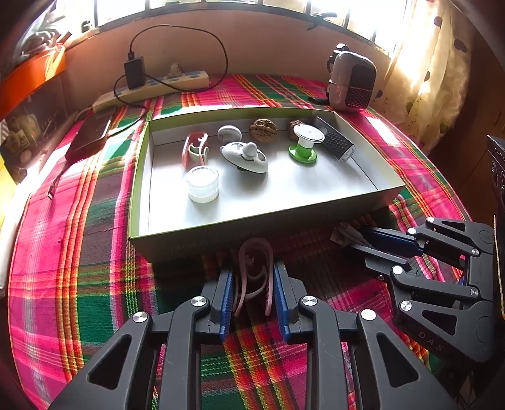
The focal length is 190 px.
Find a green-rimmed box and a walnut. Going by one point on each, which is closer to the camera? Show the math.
Green-rimmed box: pixel (221, 235), depth ≈ 11.6 cm
Walnut: pixel (263, 130), depth ≈ 19.4 cm
Comparison: 11.6 < 19.4
Closer: green-rimmed box
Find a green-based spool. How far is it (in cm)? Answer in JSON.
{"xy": [303, 143], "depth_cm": 19.0}
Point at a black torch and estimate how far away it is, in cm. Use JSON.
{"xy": [335, 143], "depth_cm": 20.2}
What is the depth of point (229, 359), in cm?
9.4
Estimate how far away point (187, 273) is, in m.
0.12
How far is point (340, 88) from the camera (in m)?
0.28
